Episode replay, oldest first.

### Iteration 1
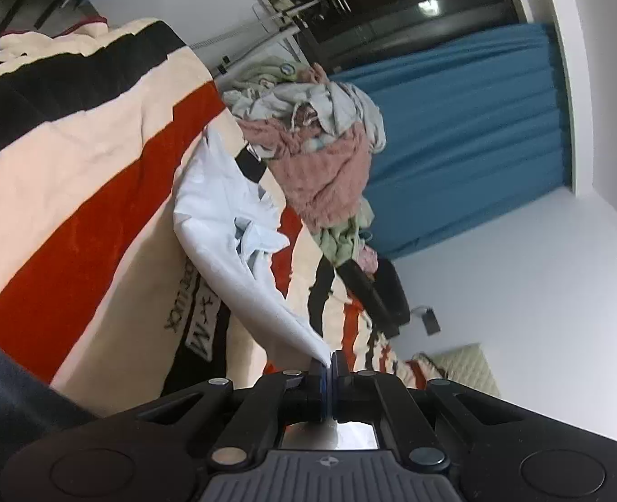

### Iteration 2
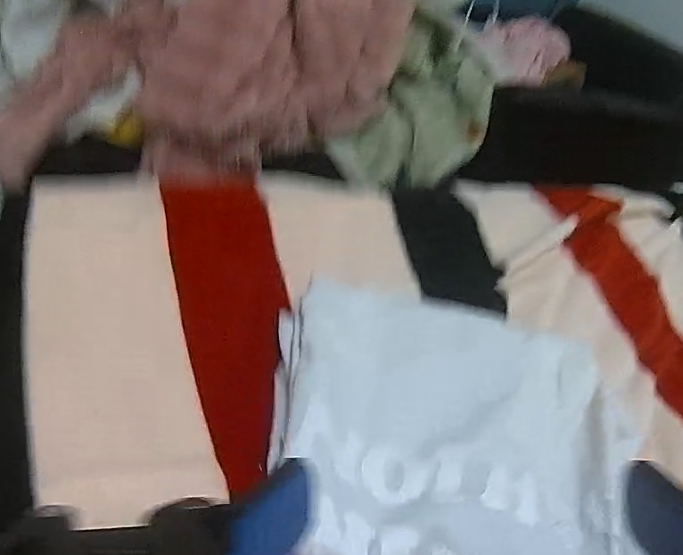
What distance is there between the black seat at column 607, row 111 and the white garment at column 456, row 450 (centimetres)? 101
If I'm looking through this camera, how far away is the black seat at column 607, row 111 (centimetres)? 120
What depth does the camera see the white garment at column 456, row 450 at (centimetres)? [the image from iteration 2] 40
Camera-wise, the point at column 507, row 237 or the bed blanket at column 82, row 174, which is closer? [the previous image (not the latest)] bed blanket at column 82, row 174
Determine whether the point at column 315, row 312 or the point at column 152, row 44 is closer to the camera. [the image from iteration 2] point at column 315, row 312
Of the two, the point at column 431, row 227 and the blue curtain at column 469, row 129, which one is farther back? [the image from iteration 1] point at column 431, row 227
